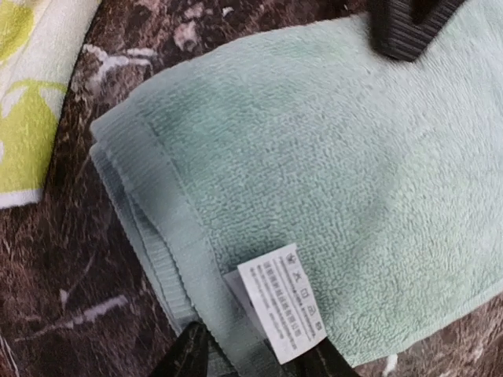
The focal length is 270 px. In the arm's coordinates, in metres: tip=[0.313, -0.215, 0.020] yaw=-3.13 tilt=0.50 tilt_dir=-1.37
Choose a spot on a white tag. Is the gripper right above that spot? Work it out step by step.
White tag: pixel (275, 278)
Going straight down, the gripper lands at: (251, 332)
Error right in the picture: about 0.009 m
Error up in the picture: about 0.027 m
Picture right, in the arm's axes = (cos(yaw), sin(yaw)) = (cos(-3.13), sin(-3.13)) = (-1.000, -0.012)
Picture up, in the arm's axes = (-sin(yaw), cos(yaw)) = (0.012, -1.000)
Move = error right * picture right + error up * picture up = 0.009 * (-1.000, -0.012) + 0.027 * (0.012, -1.000) = (-0.009, -0.027) m
Target = tip + move = (0.313, -0.215) + (-0.009, -0.027) = (0.304, -0.242) m
Distance to move = sqrt((-0.009)^2 + (-0.027)^2) = 0.028 m
Lined up (within 0.02 m)? 0.028 >= 0.02, so no
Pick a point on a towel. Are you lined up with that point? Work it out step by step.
Towel: pixel (288, 137)
Going straight down, the gripper lands at: (251, 332)
Error right in the picture: about 0.015 m
Error up in the picture: about 0.071 m
Picture right, in the arm's axes = (cos(yaw), sin(yaw)) = (cos(-3.13), sin(-3.13)) = (-1.000, -0.012)
Picture up, in the arm's axes = (-sin(yaw), cos(yaw)) = (0.012, -1.000)
Move = error right * picture right + error up * picture up = 0.015 * (-1.000, -0.012) + 0.071 * (0.012, -1.000) = (-0.014, -0.071) m
Target = tip + move = (0.313, -0.215) + (-0.014, -0.071) = (0.299, -0.286) m
Distance to move = sqrt((-0.014)^2 + (-0.071)^2) = 0.072 m
Lined up (within 0.02 m)? 0.072 >= 0.02, so no
